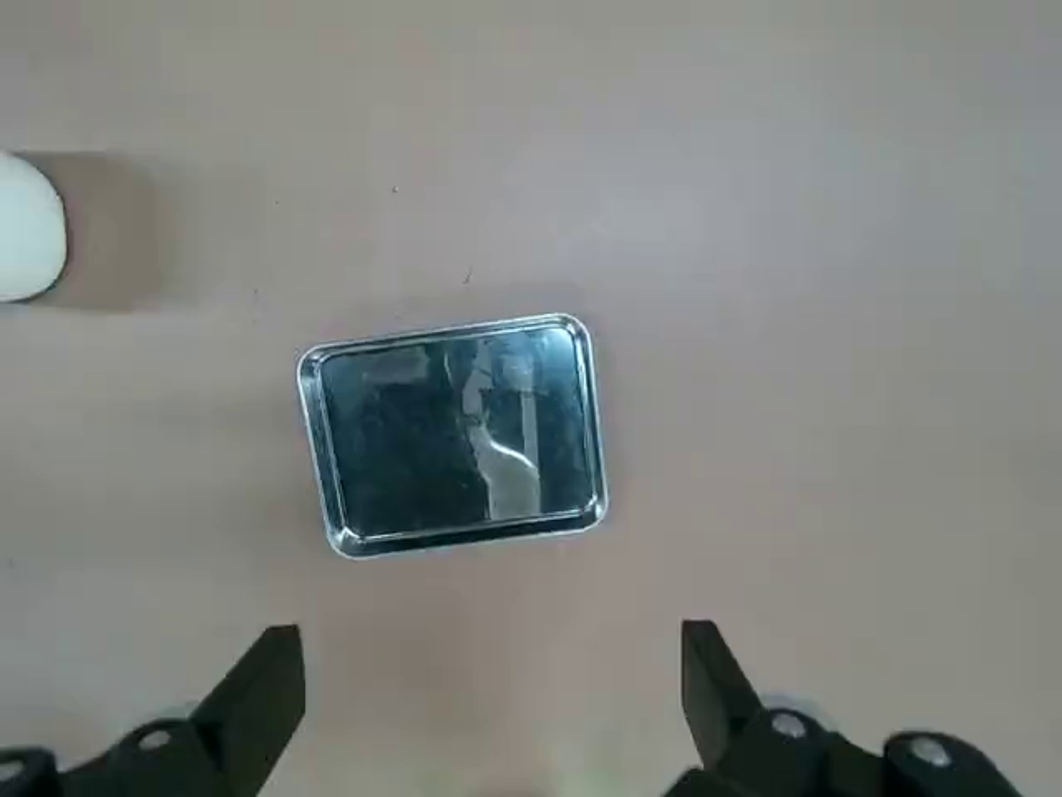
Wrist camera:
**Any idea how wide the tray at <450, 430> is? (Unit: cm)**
26.6 cm

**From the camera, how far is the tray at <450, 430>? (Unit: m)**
0.598 m

